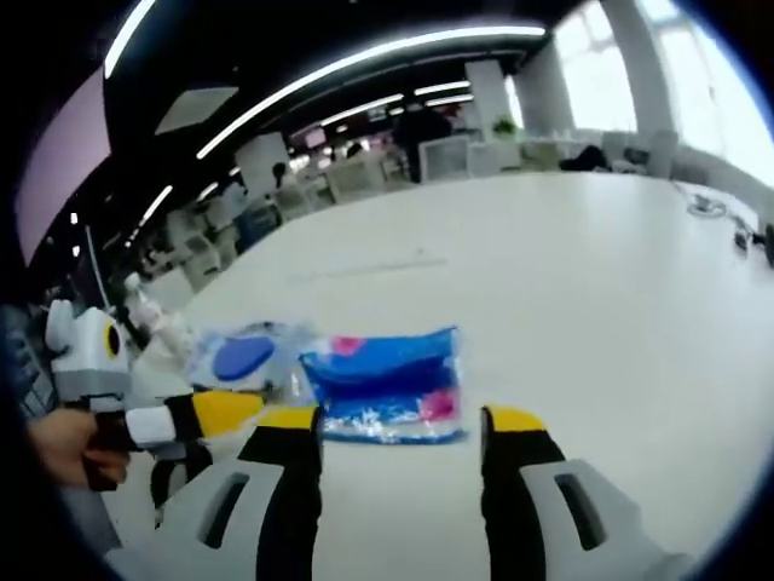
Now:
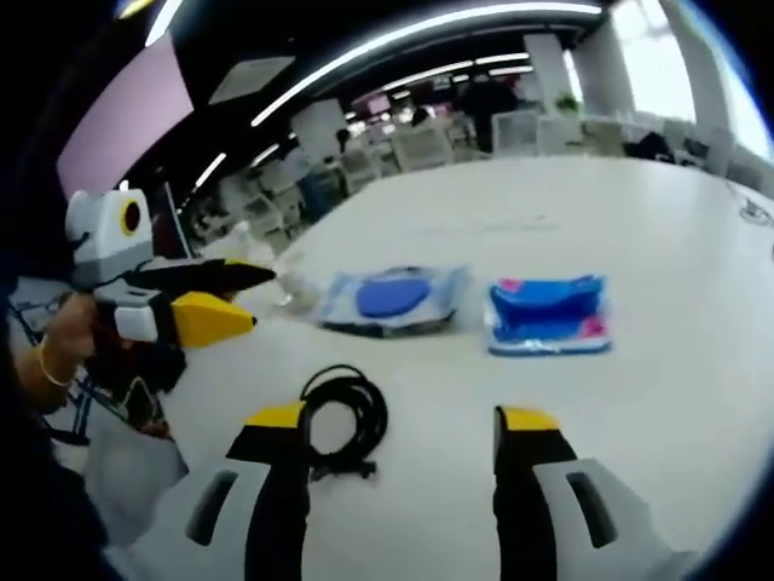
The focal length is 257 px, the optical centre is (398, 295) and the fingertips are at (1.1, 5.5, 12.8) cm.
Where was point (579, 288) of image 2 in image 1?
[424, 350]
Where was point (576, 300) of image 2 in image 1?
[417, 368]
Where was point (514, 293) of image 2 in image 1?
[346, 358]
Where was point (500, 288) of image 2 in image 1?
[322, 354]
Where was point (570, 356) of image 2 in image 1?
[409, 446]
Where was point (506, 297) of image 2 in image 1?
[319, 369]
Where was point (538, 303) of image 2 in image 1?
[364, 374]
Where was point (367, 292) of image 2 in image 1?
[223, 351]
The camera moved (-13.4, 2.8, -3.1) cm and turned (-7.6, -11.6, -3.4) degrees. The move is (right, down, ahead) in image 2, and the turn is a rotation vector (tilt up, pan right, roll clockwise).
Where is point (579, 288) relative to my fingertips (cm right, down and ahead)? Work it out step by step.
Same point in image 1: (424, 350)
Lens distortion: too large to triangulate
Depth ≈ 21.1 cm
Right of the camera ≈ 18.3 cm
Down from the camera ≈ -0.7 cm
From the fingertips = (right, down, depth) - fingertips = (18.3, -0.7, 21.1) - (1.1, 5.5, 12.8) = (17.2, -6.2, 8.3) cm
Would the fingertips close on that exact spot? no
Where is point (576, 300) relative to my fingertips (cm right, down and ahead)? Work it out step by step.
Same point in image 1: (417, 368)
Lens distortion: too large to triangulate
Depth ≈ 21.3 cm
Right of the camera ≈ 17.9 cm
Down from the camera ≈ 0.5 cm
From the fingertips = (right, down, depth) - fingertips = (17.9, 0.5, 21.3) - (1.1, 5.5, 12.8) = (16.8, -5.0, 8.5) cm
Would the fingertips close on that exact spot? no
